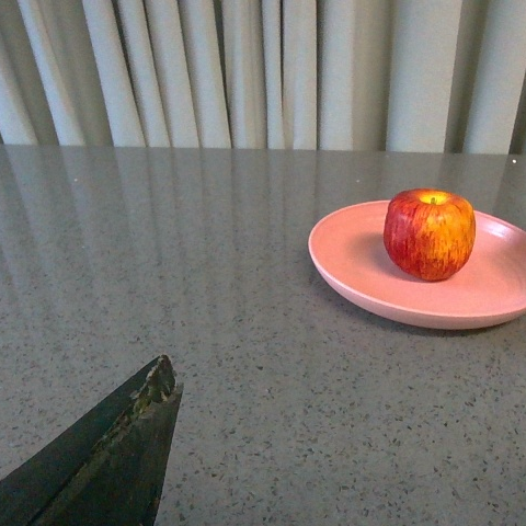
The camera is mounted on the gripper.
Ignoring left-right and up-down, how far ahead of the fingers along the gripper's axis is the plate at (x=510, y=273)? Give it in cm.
22.9 cm.
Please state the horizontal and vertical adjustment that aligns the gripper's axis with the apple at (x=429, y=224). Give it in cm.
Right: 7.6 cm, then down: 6.0 cm.
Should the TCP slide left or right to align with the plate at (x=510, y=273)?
Right.
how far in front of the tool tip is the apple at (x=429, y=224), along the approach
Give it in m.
0.212 m.
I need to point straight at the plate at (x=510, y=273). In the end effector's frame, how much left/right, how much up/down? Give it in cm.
Right: 15.4 cm, then down: 11.2 cm.
